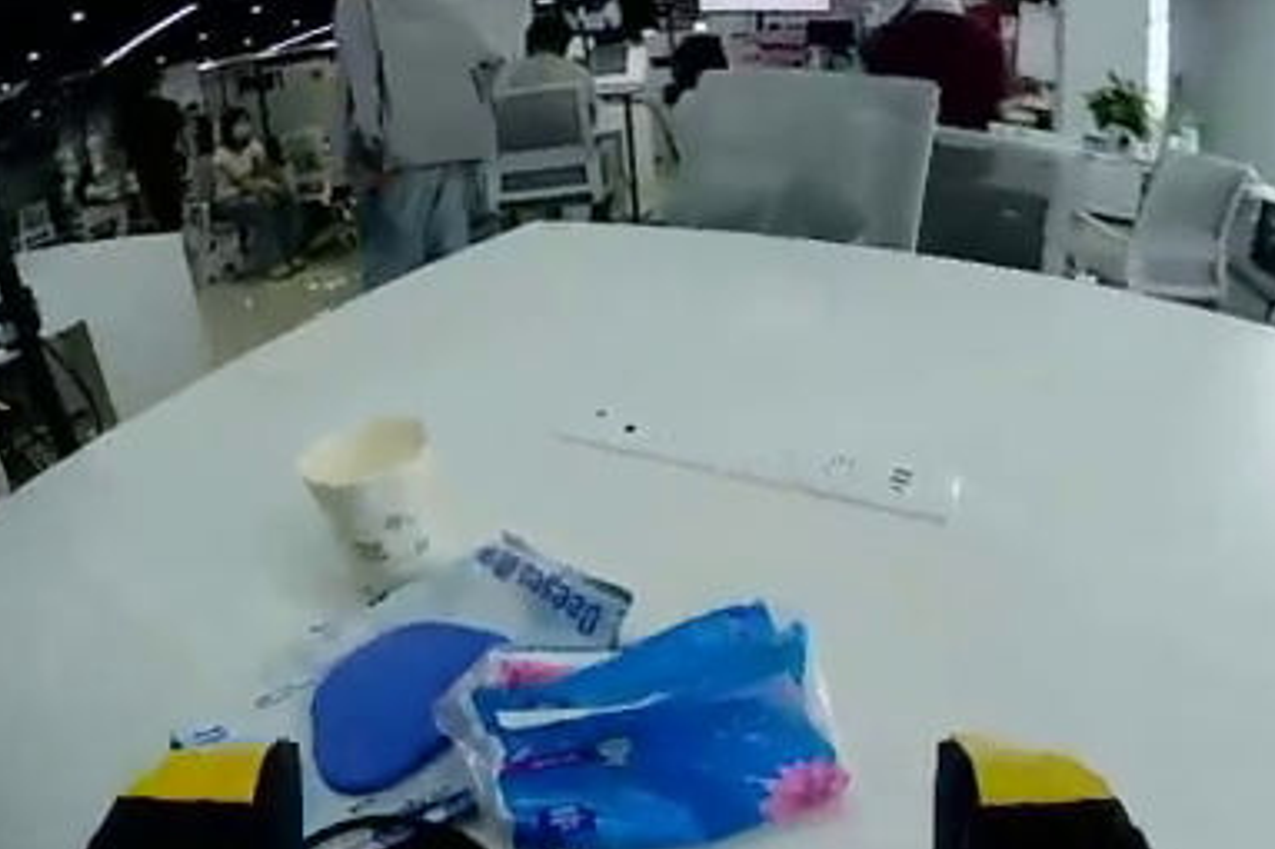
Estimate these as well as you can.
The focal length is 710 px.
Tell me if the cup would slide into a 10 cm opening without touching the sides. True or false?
True.
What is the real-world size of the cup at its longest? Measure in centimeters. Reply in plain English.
The real-world length of the cup comes to approximately 9.3 cm.
